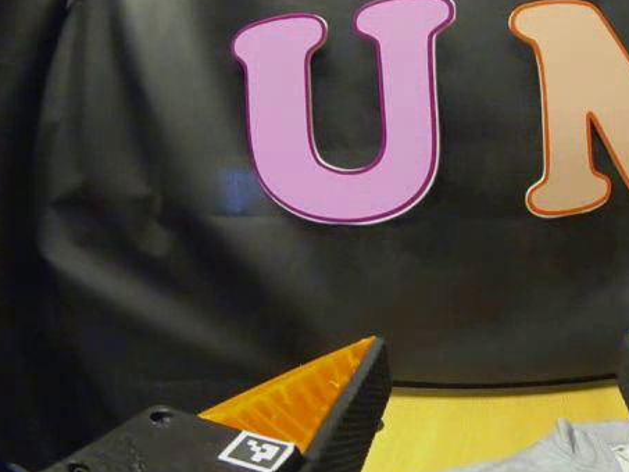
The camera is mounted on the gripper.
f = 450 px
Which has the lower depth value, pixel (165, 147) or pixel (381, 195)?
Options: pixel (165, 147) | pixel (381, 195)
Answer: pixel (381, 195)
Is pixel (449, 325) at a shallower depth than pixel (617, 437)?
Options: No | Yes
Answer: No
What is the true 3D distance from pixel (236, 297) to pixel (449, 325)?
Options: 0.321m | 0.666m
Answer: 0.321m
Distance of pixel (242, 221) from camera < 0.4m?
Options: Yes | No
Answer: No
